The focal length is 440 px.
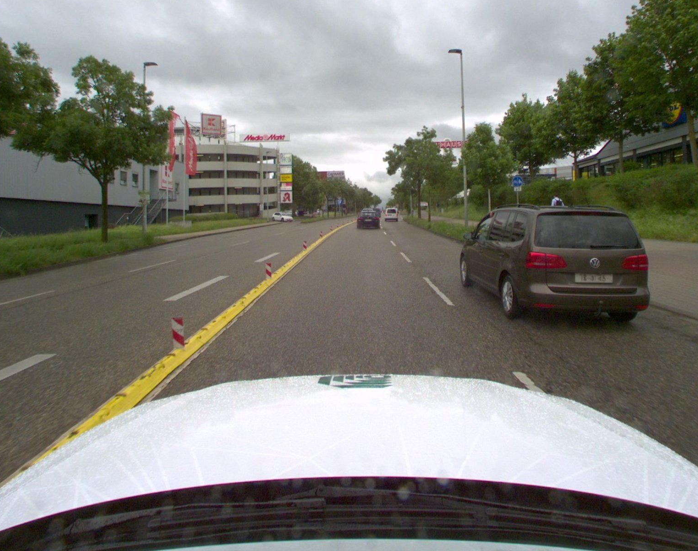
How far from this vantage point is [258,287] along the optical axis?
8.72 meters

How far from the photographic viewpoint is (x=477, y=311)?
22.8 feet

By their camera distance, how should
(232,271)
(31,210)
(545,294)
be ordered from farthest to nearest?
(31,210)
(232,271)
(545,294)

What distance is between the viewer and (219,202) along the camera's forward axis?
75.0 meters

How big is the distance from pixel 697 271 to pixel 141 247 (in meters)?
21.9

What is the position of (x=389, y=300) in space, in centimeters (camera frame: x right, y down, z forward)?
(67, 38, 758)

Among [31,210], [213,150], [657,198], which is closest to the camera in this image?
[657,198]

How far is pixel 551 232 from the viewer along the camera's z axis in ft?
17.3

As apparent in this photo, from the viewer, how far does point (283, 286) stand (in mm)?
9161

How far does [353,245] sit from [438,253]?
4987 millimetres

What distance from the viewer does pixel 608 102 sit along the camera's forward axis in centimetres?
2907

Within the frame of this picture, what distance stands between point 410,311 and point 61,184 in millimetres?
41086

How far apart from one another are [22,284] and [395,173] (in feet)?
132

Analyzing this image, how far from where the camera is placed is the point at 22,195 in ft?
109

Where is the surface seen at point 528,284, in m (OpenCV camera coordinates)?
(2.18, 0.08, 5.49)

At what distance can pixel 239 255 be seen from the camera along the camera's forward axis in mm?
16387

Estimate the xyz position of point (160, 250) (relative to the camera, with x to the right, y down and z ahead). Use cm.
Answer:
(-870, -122, 2061)

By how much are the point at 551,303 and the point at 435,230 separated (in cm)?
2527

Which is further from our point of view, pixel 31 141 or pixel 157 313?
pixel 31 141

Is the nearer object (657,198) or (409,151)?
(657,198)

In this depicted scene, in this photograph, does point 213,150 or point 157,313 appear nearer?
point 157,313

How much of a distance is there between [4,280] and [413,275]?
35.0ft

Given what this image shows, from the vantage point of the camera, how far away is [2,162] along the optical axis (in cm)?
3117
